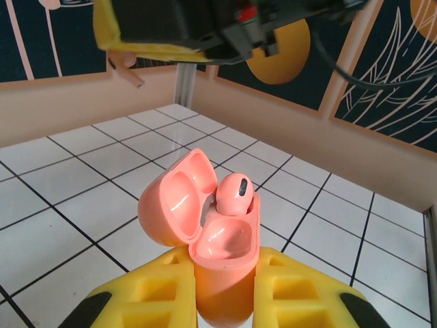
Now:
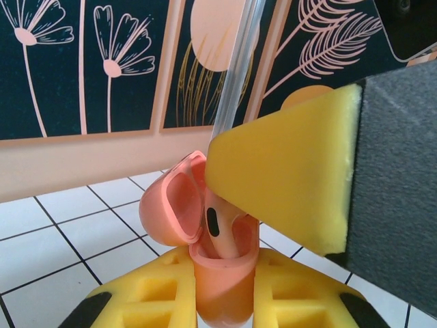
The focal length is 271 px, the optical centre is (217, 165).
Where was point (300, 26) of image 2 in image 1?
out of view
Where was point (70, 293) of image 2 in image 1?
[41, 236]
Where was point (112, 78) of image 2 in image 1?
[50, 11]
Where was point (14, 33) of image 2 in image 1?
out of view
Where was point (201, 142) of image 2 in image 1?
[166, 84]
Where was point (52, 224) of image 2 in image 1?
[12, 176]
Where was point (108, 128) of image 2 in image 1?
[59, 72]
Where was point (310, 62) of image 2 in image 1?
out of view
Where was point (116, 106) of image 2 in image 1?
[62, 46]
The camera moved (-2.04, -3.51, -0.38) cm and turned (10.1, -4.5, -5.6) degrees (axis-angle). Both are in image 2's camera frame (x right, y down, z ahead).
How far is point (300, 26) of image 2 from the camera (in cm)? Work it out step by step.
Same point in image 1: out of view, so can't triangulate
Estimated depth ≈ 68.6 cm
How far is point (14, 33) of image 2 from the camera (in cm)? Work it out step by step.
Same point in image 1: out of view, so can't triangulate
Estimated depth ≈ 39.8 cm
